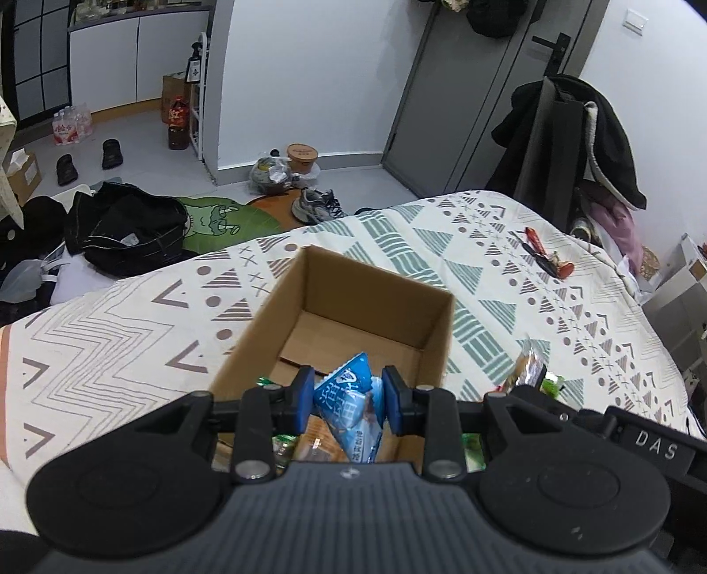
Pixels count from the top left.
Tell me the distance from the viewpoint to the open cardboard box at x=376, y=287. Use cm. 30.6 cm
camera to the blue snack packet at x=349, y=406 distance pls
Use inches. 5.1 in
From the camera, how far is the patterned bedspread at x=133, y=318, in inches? 11.8 in
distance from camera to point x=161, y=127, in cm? 149.6 cm
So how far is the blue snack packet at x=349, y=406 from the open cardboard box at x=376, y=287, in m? 0.187 m
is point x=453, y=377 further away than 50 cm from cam no
